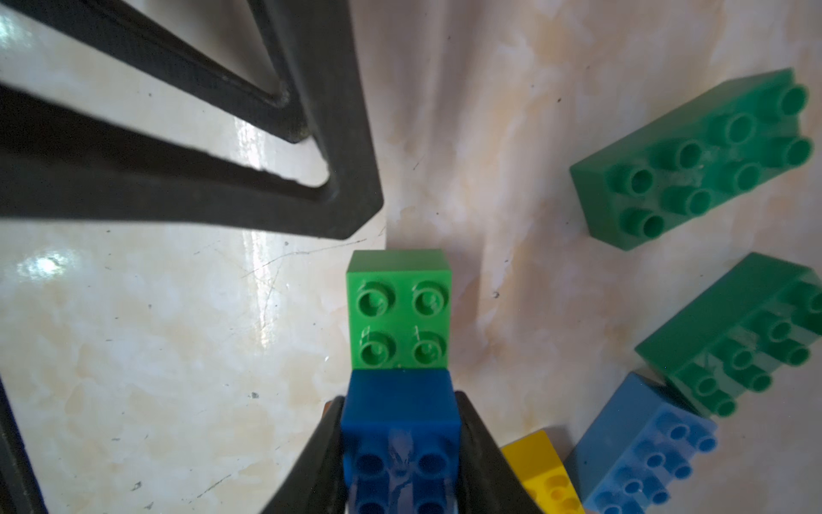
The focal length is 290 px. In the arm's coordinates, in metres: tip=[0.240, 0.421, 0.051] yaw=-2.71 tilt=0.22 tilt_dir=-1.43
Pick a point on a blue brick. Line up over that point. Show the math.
Blue brick: at (400, 427)
Spot straight below the gripper: (403, 414)
Error right in the image ~ -0.003 m
Error up in the image ~ 0.011 m (measured parallel to the ground, though from here the point appears below the landing spot)
Image right, in the arm's axes = (cos(yaw), sin(yaw)) = (cos(-2.71), sin(-2.71)) = (-0.908, -0.418)
Image up, in the arm's axes = (-sin(yaw), cos(yaw)) = (0.418, -0.908)
Move = error right * image right + error up * image up = -0.003 * (-0.908, -0.418) + 0.011 * (0.418, -0.908) = (0.007, -0.009) m
New position = tip + move = (0.240, 0.421) + (0.007, -0.009) = (0.247, 0.412) m
Length of the move = sqrt(0.007**2 + (-0.009)**2) = 0.011 m
Lined up to begin with (within 0.02 m)? 0.011 < 0.02, so yes
